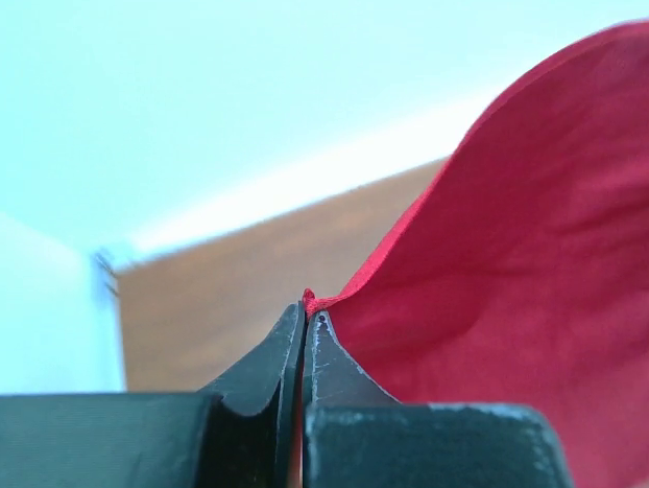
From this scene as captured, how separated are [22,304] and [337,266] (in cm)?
36.7

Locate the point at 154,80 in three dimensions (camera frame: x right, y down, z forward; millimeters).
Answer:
(-160, -154, 385)

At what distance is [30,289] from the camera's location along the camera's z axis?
479mm

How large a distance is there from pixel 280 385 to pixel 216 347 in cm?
46.1

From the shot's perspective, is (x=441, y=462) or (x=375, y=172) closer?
(x=441, y=462)

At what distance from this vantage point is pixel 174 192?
1.760 feet

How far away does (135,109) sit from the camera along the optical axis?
406 millimetres

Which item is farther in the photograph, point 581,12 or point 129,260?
point 129,260

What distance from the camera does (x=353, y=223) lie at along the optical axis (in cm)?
54.5

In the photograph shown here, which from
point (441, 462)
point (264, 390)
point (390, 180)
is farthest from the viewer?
point (390, 180)

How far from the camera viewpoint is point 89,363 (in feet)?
1.713

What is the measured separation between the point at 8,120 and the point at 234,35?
224mm

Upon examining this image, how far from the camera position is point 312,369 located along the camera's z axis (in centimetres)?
8.8

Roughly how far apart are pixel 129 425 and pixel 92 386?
0.579 metres

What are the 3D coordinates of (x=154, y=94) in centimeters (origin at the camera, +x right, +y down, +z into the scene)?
(-16.5, -14.6, 39.8)

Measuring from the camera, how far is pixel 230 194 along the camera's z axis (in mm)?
569

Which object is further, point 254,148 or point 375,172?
point 375,172

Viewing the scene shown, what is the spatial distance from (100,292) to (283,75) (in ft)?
1.284

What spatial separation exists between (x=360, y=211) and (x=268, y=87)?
20.2cm

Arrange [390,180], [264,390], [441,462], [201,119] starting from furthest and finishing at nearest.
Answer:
[390,180] → [201,119] → [264,390] → [441,462]

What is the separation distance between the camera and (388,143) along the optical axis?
566mm

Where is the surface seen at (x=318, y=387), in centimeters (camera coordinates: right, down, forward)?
(-0.1, 2.7, 7.7)

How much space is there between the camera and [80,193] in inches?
19.25
